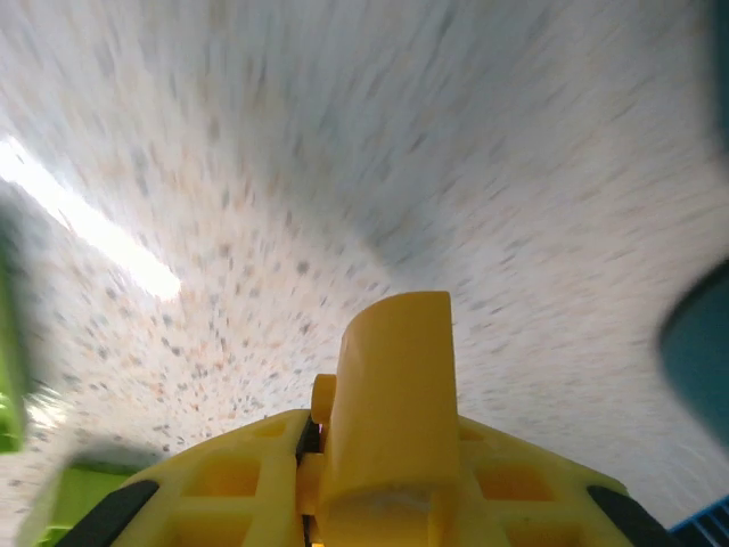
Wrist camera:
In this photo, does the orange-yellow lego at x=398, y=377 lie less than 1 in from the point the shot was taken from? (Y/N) N
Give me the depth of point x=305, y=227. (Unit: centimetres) approx. 12.4 cm
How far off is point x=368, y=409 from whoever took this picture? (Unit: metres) approx. 0.064 m
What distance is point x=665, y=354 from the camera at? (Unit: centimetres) approx. 21.5 cm
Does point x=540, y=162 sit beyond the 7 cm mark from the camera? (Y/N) Y
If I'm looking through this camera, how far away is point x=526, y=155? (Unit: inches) approx. 5.3 in
